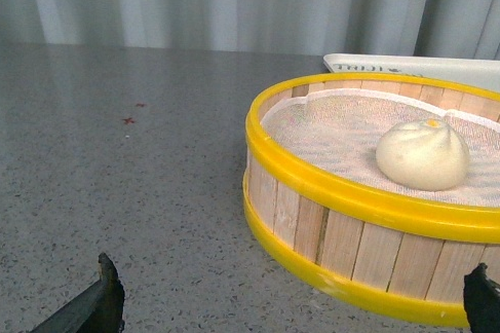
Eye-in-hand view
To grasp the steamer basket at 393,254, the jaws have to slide right.
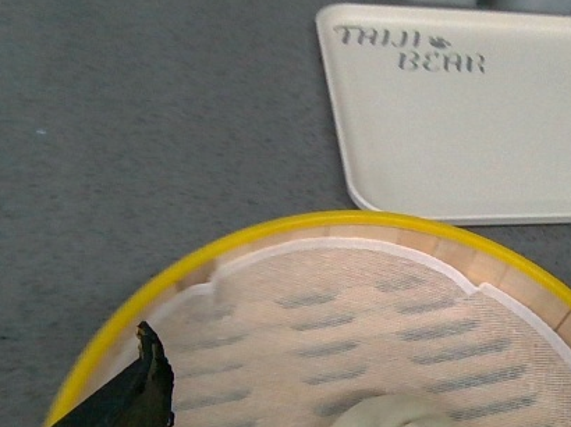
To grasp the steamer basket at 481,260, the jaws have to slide right.
